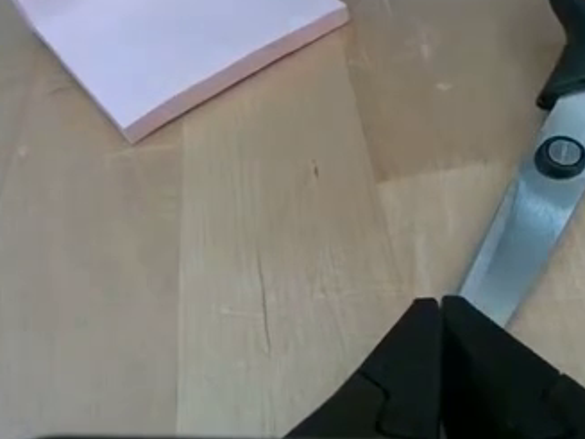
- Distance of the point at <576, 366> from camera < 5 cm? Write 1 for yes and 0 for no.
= 0
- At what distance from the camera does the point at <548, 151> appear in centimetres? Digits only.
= 12.1
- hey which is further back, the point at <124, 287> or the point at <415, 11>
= point at <415, 11>
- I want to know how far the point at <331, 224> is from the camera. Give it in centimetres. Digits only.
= 12.6
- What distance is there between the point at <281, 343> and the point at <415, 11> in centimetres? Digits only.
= 10.6
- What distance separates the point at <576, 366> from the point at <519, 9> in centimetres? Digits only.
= 10.6
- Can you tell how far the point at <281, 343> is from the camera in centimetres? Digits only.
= 11.1
